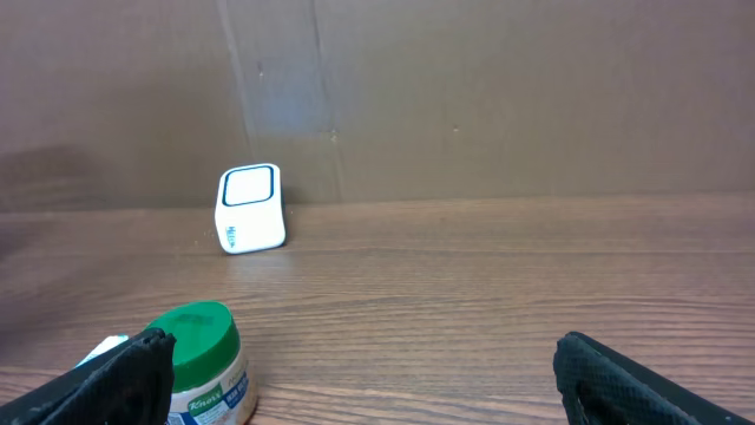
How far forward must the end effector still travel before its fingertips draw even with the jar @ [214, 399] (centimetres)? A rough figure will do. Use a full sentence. Depth-wise, along the approach, the jar @ [214, 399] lies in front of the fingers by 11cm.
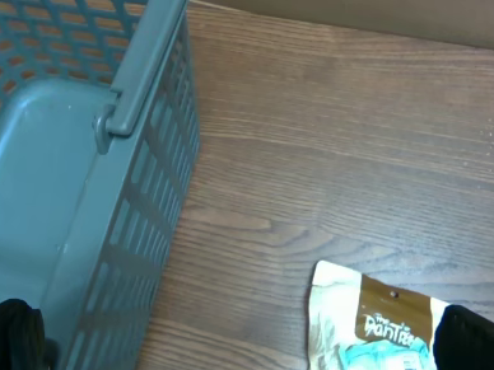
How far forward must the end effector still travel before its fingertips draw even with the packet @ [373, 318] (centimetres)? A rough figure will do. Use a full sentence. Depth-wise, along the approach, the packet @ [373, 318] lies in front of the fingers by 21cm.
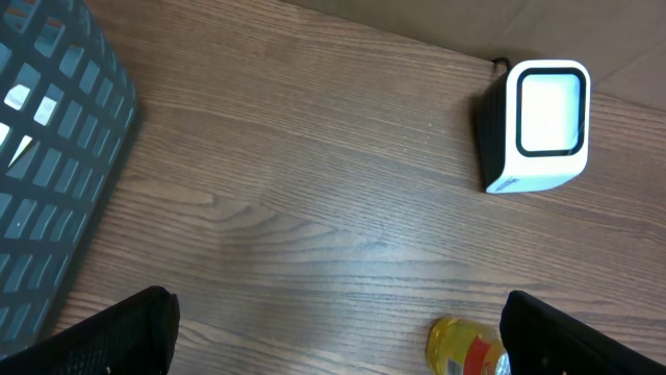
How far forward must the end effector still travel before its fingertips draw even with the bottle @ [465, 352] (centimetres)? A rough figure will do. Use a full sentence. Depth-wise, along the approach, the bottle @ [465, 352] lies in front of the fingers by 12cm.
